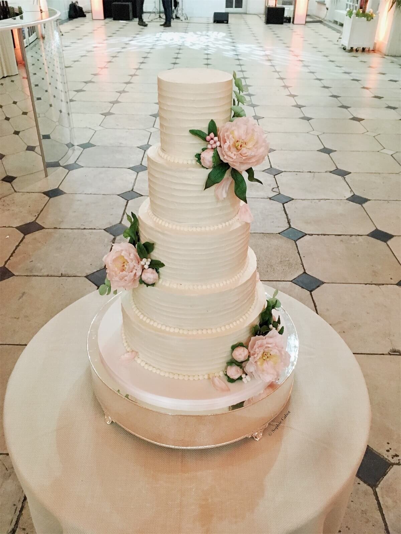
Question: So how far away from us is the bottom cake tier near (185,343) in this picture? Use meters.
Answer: 1.301m

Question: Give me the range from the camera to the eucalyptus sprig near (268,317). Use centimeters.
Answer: 137.6cm

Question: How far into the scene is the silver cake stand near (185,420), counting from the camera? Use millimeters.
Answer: 1292mm

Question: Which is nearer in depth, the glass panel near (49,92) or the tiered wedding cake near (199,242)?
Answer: The tiered wedding cake

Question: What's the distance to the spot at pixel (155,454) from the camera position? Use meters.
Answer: 1.367m

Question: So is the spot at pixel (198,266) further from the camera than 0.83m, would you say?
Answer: Yep

